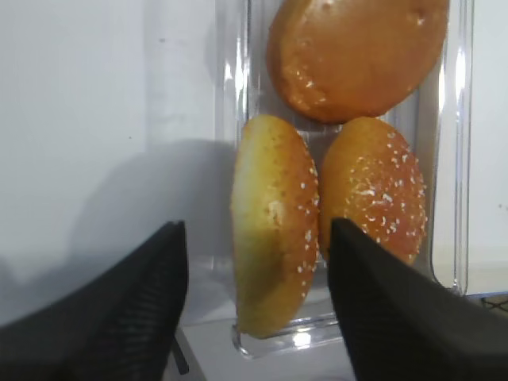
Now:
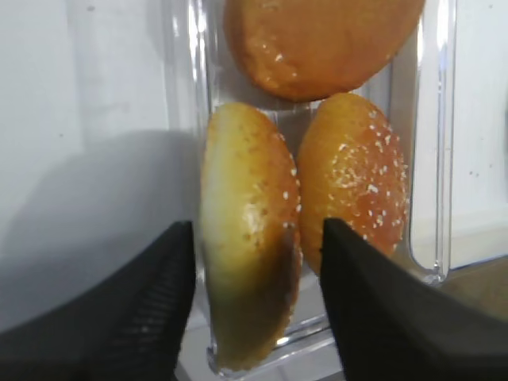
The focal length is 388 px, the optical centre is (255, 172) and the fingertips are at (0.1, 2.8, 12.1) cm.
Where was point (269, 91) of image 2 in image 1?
[301, 112]
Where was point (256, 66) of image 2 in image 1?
[290, 89]
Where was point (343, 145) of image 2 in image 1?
[360, 158]
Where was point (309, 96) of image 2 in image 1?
[337, 119]
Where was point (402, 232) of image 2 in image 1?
[419, 246]
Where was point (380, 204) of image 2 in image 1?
[394, 213]
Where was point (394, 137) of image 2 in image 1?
[412, 158]
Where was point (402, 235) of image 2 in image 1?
[419, 249]
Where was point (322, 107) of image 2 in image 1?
[345, 126]
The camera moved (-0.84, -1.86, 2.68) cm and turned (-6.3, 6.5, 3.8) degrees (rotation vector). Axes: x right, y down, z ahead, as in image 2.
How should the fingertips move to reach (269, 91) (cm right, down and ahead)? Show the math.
In image 1: (301, 112)
Lens distortion: small
With the camera's turn undone = (301, 112) rotated by (6.3, -6.5, -3.8) degrees = (252, 66)
Shift in y = 66 - 91 = -25 px
Pixels from centre = 66 - 172 = -106 px
Depth = (focal length * move down - pixels from centre * move ahead) / shift = (388 * (-1.86) - (-106) * 2.68) / (-25) = (-721.68 - (-284.08)) / (-25) = -437.6 / (-25) = 17.5 cm
Right of the camera = (x - centre x) * depth / focal length = (269 - 255) * 17.5 / 388 = 0.6 cm
Down from the camera = (y - centre y) * depth / focal length = (91 - 172) * 17.5 / 388 = -3.7 cm
Offset = (right, down, depth) - fingertips = (0.6, -3.7, 17.5) - (0.1, 2.8, 12.1) = (0.5, -6.5, 5.4) cm
Would the fingertips close on that exact spot? no
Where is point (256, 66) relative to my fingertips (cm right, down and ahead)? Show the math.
In image 1: (290, 89)
Lens distortion: small
With the camera's turn undone = (290, 89) rotated by (6.3, -6.5, -3.8) degrees = (239, 43)
Shift in y = 43 - 66 = -23 px
Pixels from centre = 43 - 172 = -129 px
Depth = (focal length * move down - pixels from centre * move ahead) / shift = (388 * (-1.86) - (-129) * 2.68) / (-23) = (-721.68 - (-345.72)) / (-23) = -375.96 / (-23) = 16.3 cm
Right of the camera = (x - centre x) * depth / focal length = (256 - 255) * 16.3 / 388 = 0.0 cm
Down from the camera = (y - centre y) * depth / focal length = (66 - 172) * 16.3 / 388 = -4.5 cm
Offset = (right, down, depth) - fingertips = (0.0, -4.5, 16.3) - (0.1, 2.8, 12.1) = (-0.1, -7.3, 4.2) cm
Would the fingertips close on that exact spot? no
